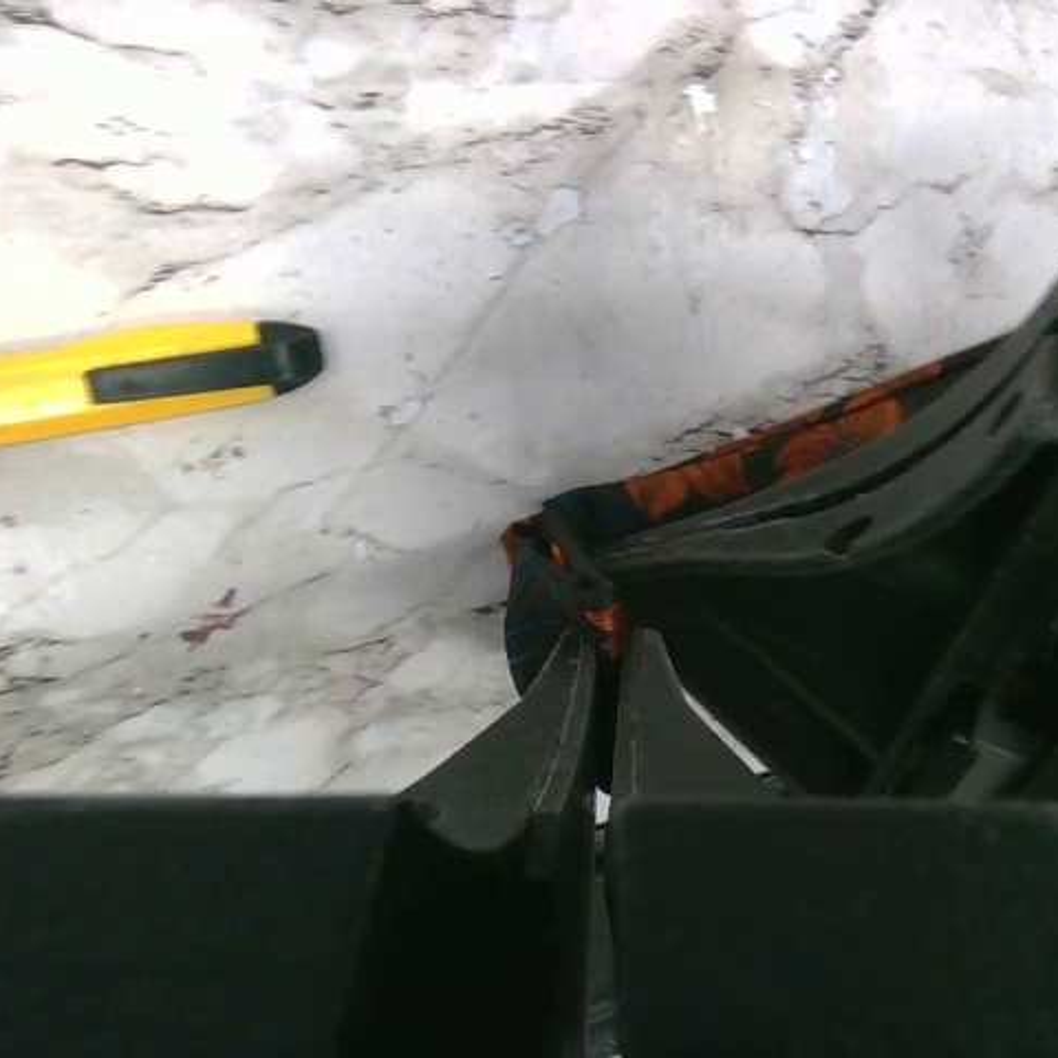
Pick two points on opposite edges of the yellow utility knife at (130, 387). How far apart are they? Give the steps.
Real size ≈ 1.6 cm
Edges: (121, 331), (136, 421)
Apparent size = √((136 - 121)² + (421 - 331)²) = 91 px
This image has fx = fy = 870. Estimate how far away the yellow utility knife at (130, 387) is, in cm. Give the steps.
Depth = focal length × real size / apparent size = 870 × 1.6 / 91 = 15.3 cm
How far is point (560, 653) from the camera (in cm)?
12.9
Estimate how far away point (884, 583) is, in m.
0.135
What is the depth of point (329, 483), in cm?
17.9
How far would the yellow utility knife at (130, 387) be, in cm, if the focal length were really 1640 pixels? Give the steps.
Depth = focal length × real size / apparent size = 1640 × 1.6 / 91 = 28.8 cm
